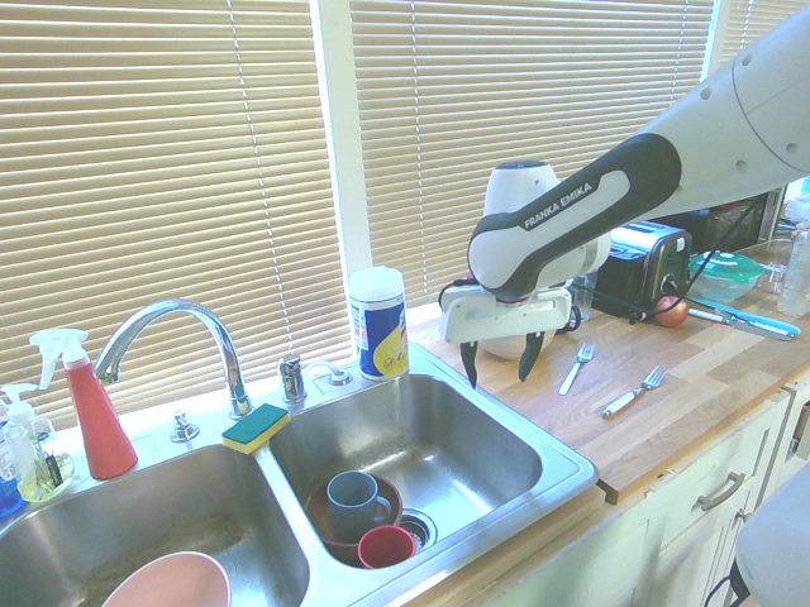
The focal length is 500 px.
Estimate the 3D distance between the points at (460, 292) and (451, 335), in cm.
6.4
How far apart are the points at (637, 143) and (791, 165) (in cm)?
10.9
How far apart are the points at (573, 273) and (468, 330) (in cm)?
19.2
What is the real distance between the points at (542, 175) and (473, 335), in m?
0.246
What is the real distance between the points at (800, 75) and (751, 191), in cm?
9.4
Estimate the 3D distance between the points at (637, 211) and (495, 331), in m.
0.341
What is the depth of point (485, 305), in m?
0.715
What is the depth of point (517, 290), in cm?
54.7
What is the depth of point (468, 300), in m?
0.704
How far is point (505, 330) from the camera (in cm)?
74.4
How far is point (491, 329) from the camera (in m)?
0.737
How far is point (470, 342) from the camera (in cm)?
74.7
